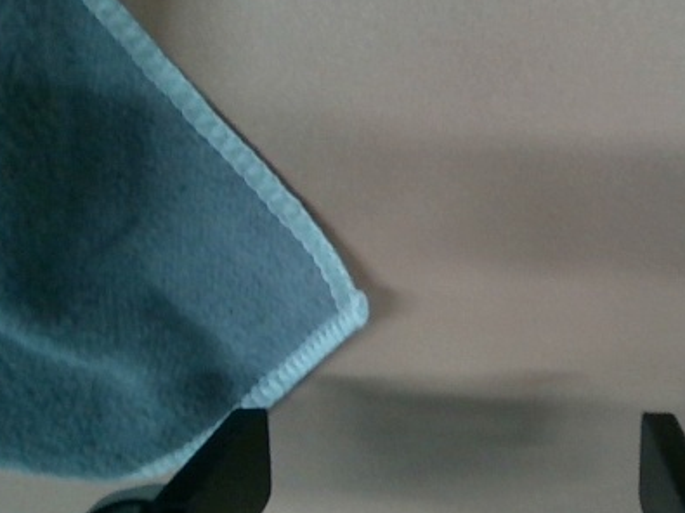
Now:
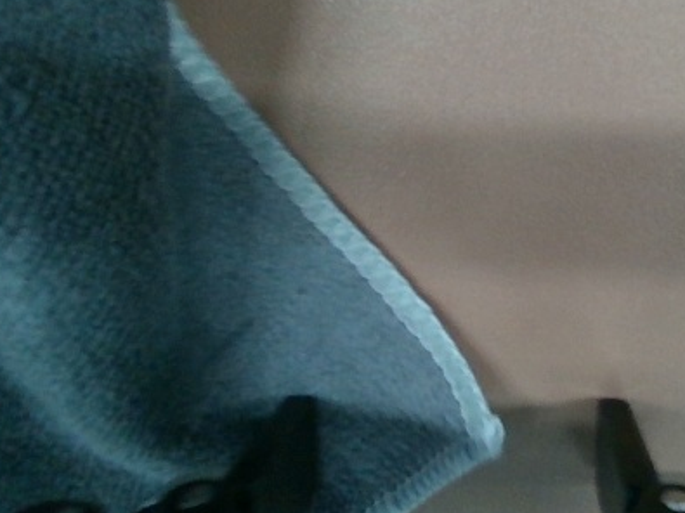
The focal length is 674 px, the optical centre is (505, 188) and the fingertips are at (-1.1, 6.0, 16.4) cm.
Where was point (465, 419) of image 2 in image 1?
[334, 299]
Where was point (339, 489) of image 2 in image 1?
[225, 373]
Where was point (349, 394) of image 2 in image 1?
[229, 285]
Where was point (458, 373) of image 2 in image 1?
[327, 258]
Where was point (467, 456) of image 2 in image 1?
[337, 328]
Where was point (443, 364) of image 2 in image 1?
[312, 252]
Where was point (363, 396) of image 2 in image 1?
[241, 286]
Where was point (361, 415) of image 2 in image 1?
[241, 303]
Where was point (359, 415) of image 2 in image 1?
[239, 303]
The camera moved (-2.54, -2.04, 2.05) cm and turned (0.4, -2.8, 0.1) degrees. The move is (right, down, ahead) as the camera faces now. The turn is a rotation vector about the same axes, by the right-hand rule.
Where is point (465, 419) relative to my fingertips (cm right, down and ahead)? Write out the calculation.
Same point in image 1: (334, 299)
Lens distortion: small
Corrected for the turn = (334, 299) rotated by (-0.4, 2.8, -0.1) degrees = (369, 303)
Shift in y = 303 - 419 = -116 px
Pixels from centre = 303 - 188 = 115 px
Depth = (focal length × move down - pixels from centre × move ahead) / shift = (674 × (-2.04) - 115 × 2.05) / (-116) = (-1374.96 - 235.75) / (-116) = -1610.71 / (-116) = 13.9 cm
Right of the camera = (x - centre x) × depth / focal length = (465 - 505) × 13.9 / 674 = -0.8 cm
Down from the camera = (y - centre y) × depth / focal length = (419 - 188) × 13.9 / 674 = 4.8 cm
Offset = (right, down, depth) - fingertips = (-0.8, 4.8, 13.9) - (-1.1, 6.0, 16.4) = (0.3, -1.2, -2.5) cm
Would the fingertips close on that exact spot? maybe
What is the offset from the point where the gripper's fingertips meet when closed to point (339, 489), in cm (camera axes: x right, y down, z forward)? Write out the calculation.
Same point in image 1: (225, 373)
Lens distortion: small
Corrected for the turn = (225, 373) rotated by (-0.4, 2.8, -0.1) degrees = (263, 375)
Shift in y = 375 - 489 = -114 px
Pixels from centre = 375 - 188 = 187 px
Depth = (focal length × move down - pixels from centre × move ahead) / shift = (674 × (-2.04) - 187 × 2.05) / (-114) = (-1374.96 - 383.35) / (-114) = -1758.31 / (-114) = 15.4 cm
Right of the camera = (x - centre x) × depth / focal length = (339 - 505) × 15.4 / 674 = -3.8 cm
Down from the camera = (y - centre y) × depth / focal length = (489 - 188) × 15.4 / 674 = 6.9 cm
Offset = (right, down, depth) - fingertips = (-3.8, 6.9, 15.4) - (-1.1, 6.0, 16.4) = (-2.7, 0.9, -1.0) cm
Would the fingertips close on that exact spot? maybe
